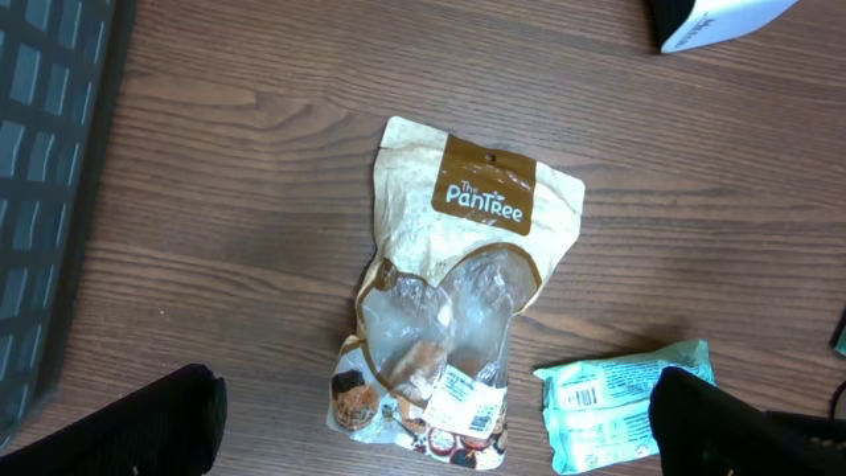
Lateral offset direction of the tan PanTree snack bag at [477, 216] relative to the TCP: left or right? -> right
Align with the small green packet: left or right? -> right
Looking at the wrist feed, should the fingers be moved up or down to point at the small green packet? -> down
